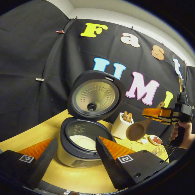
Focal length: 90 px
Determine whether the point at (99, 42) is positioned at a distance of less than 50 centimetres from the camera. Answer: no
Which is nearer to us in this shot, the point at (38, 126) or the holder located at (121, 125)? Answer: the point at (38, 126)
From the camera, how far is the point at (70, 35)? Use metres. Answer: ~0.758 metres
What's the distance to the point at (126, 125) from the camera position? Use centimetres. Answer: ~56.6 centimetres
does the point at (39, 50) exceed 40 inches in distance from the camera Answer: no
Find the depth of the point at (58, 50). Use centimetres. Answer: ~78.7 centimetres
